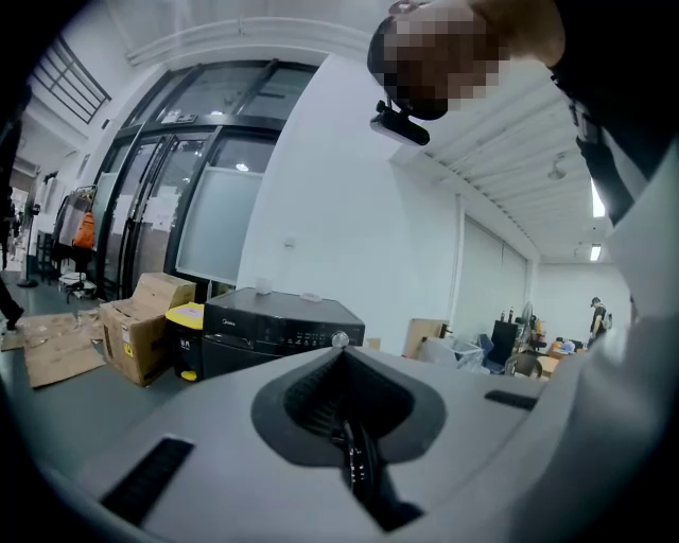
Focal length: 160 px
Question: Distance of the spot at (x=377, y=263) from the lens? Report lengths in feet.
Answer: 4.7

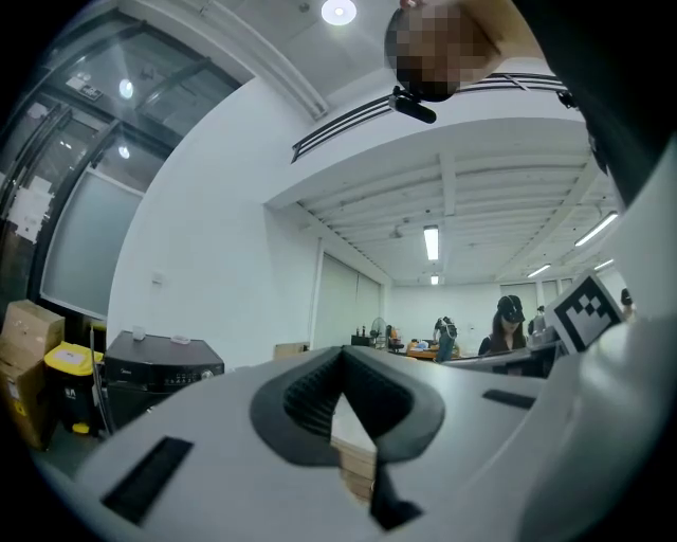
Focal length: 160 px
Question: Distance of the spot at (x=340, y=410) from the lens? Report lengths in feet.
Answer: 6.5

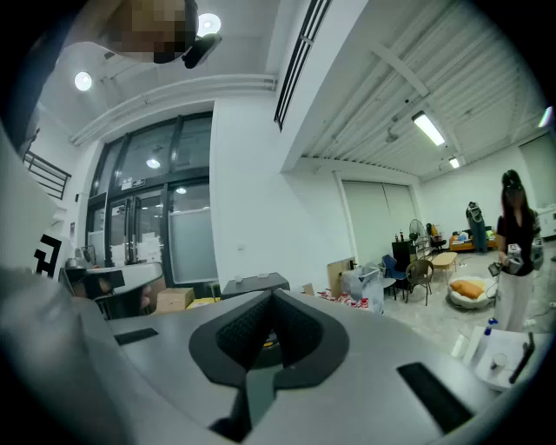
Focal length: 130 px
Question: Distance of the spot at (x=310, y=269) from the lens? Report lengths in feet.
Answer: 6.4

